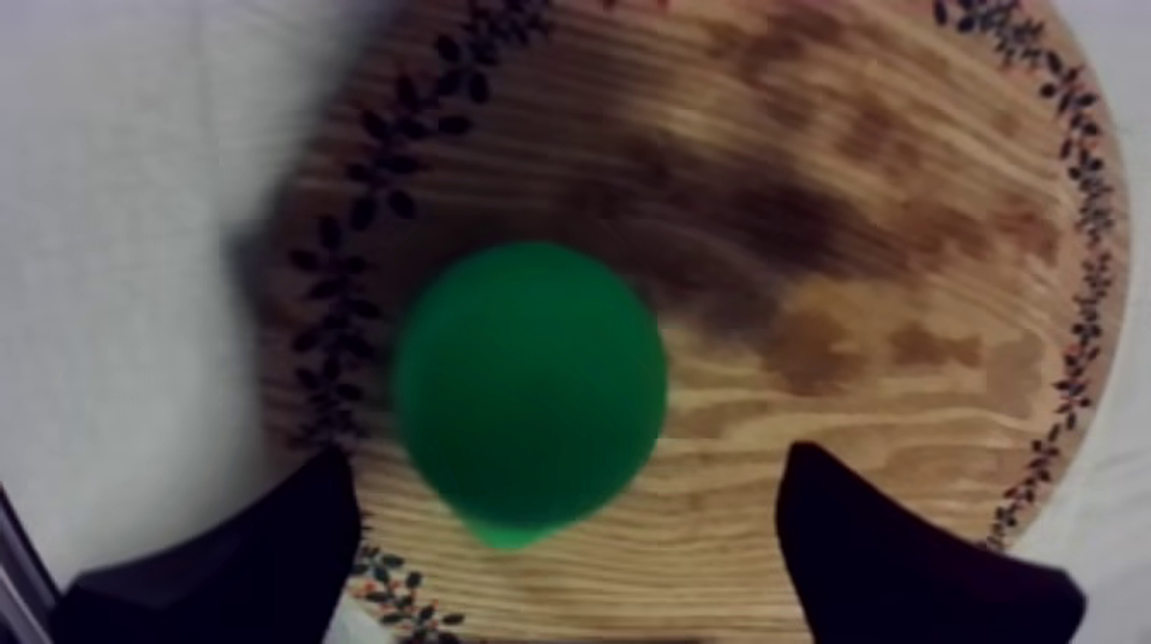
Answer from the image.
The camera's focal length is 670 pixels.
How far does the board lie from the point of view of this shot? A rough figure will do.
~18 cm.
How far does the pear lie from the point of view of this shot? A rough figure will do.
~13 cm.
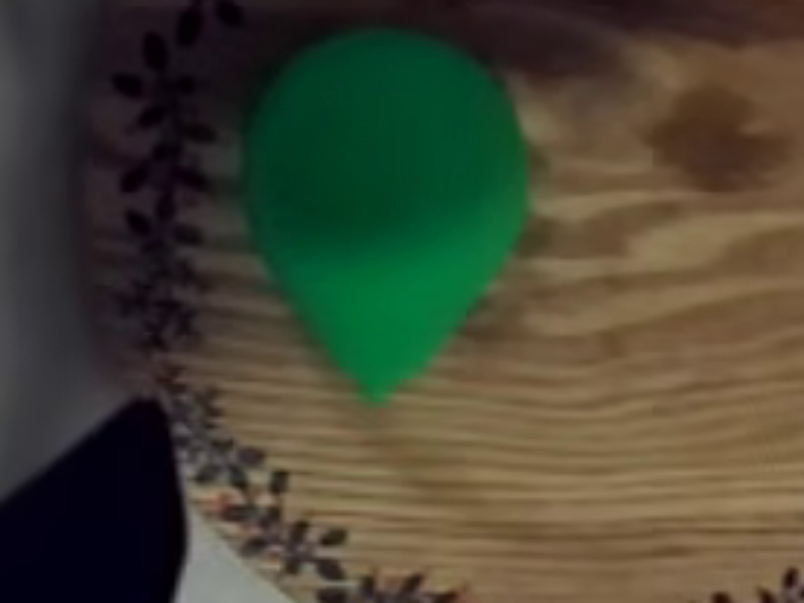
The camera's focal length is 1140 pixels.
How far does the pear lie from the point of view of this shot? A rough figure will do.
~22 cm.
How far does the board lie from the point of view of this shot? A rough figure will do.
~29 cm.
